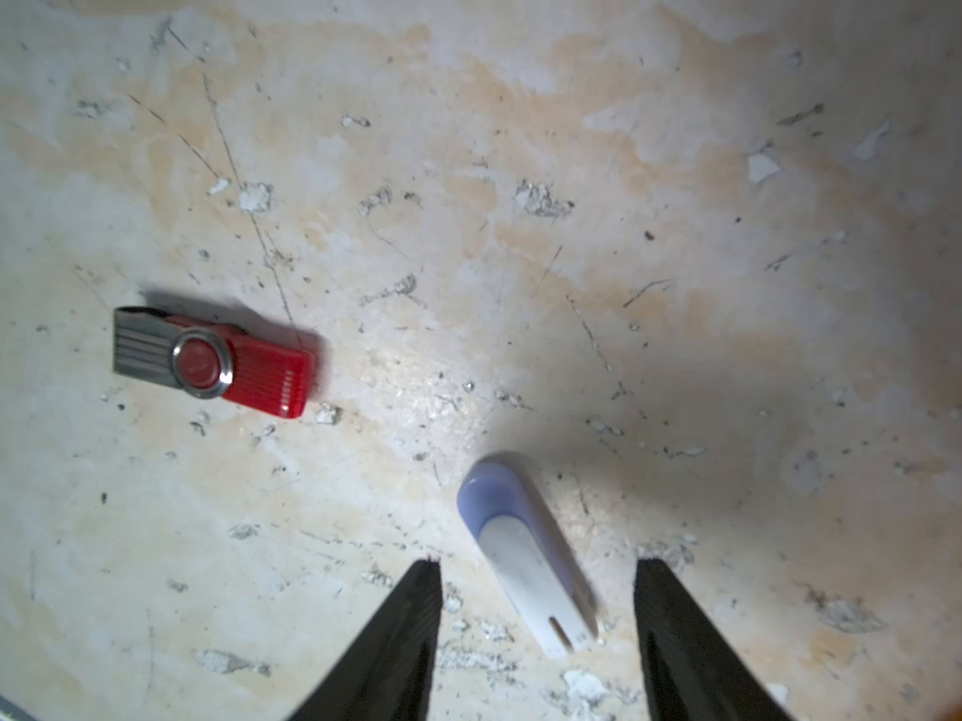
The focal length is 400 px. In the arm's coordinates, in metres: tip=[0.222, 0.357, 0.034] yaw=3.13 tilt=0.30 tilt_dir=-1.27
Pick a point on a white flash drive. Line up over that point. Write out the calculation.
White flash drive: at (524, 548)
Going straight down, the gripper lands at: (530, 537)
Offset right in the image ≈ -0.002 m
Offset up in the image ≈ -0.004 m
Image right, in the arm's axes = (cos(yaw), sin(yaw)) = (cos(3.13), sin(3.13)) = (-1.000, 0.012)
Image up, in the arm's axes = (-sin(yaw), cos(yaw)) = (-0.012, -1.000)
Move = offset right × image right + offset up × image up = -0.002 × (-1.000, 0.012) + (-0.004) × (-0.012, -1.000) = (0.002, 0.004) m
New position = tip + move = (0.222, 0.357) + (0.002, 0.004) = (0.224, 0.361) m
Distance to move = √(0.002² + 0.004²) = 0.004 m
Lined up before the move (within 0.02 m)? 0.004 < 0.02, so yes
